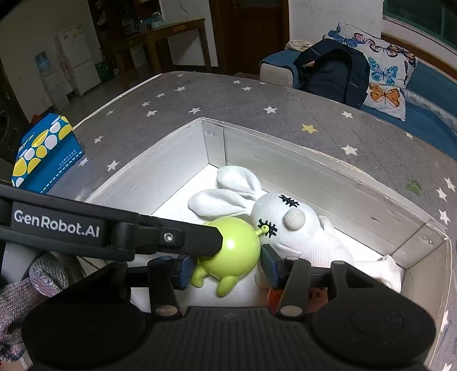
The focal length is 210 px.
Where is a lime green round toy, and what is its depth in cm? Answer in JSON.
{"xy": [237, 251], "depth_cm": 12.8}
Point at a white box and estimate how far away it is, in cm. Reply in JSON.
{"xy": [177, 148], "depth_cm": 21.9}
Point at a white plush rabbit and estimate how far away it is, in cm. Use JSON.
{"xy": [288, 225], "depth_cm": 14.6}
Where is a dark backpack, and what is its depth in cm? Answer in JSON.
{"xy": [334, 74], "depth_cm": 86.0}
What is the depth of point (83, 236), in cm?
6.1
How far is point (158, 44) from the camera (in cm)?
218.3
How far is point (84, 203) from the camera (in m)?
0.061
